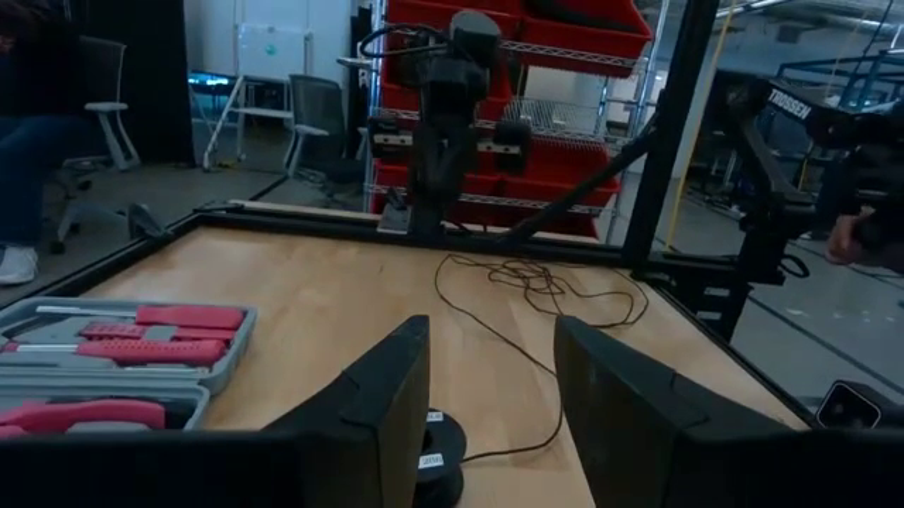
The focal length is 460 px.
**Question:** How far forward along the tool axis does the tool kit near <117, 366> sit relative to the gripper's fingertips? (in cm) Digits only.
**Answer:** 21.0

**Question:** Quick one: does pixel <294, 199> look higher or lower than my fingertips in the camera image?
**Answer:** higher

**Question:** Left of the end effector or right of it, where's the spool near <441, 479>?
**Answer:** left

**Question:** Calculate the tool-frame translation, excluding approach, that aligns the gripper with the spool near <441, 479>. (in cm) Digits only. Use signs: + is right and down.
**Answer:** (-1.9, 16.2)

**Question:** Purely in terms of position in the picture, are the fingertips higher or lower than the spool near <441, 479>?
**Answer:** higher

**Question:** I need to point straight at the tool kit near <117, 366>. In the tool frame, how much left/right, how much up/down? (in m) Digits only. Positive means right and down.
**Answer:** (-0.277, 0.147)

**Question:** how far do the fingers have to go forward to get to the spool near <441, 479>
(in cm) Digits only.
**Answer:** 11.5

